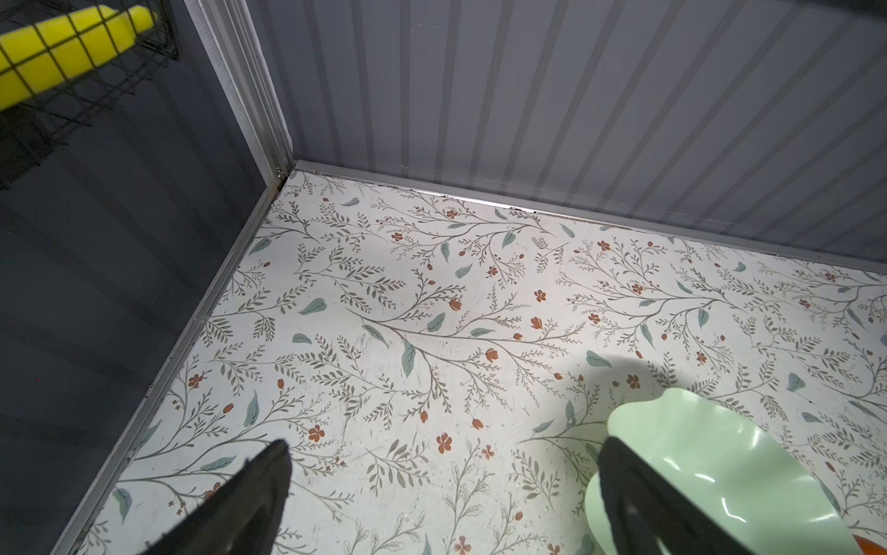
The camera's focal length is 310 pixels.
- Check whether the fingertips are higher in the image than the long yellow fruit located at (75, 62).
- No.
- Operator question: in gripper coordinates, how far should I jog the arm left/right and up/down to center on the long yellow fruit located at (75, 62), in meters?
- Left: 0.139 m, up: 0.103 m.
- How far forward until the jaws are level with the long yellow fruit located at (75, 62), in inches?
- 3.2 in.
